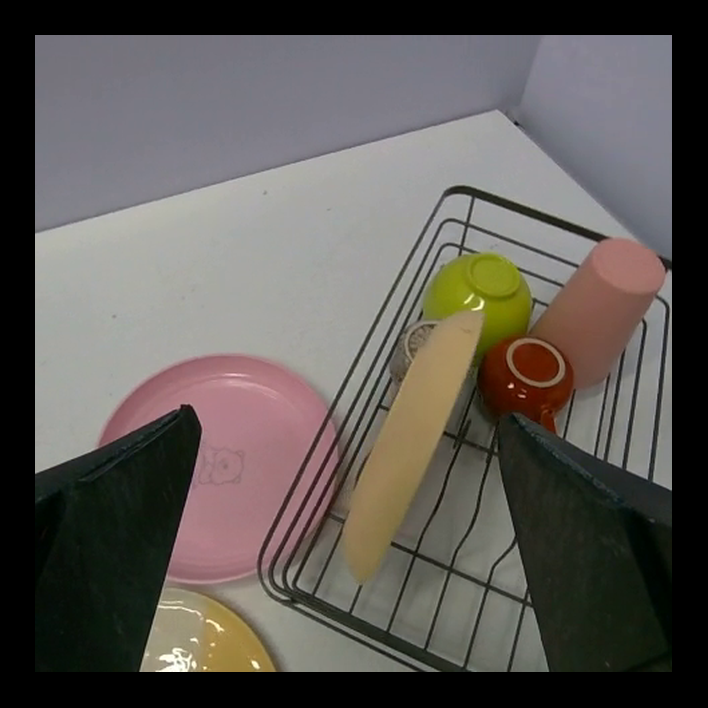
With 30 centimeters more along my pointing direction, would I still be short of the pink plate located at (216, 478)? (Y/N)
N
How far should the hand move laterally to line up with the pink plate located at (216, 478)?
Should be 12.6 centimeters left.
